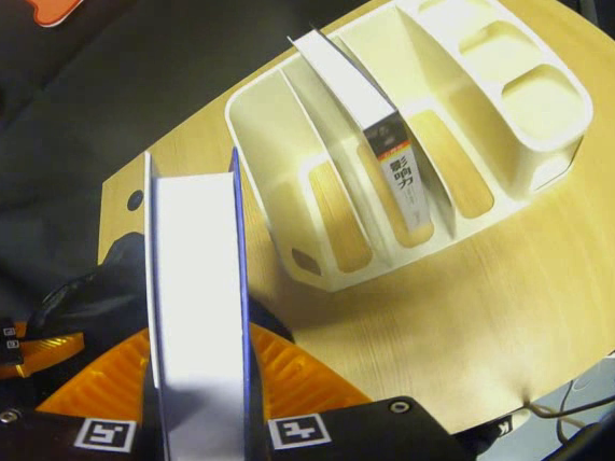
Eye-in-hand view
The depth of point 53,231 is eighty-six centimetres.
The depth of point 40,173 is sixty-six centimetres.
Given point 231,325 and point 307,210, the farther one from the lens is point 307,210.
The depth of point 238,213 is twelve centimetres.
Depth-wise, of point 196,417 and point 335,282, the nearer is point 196,417.
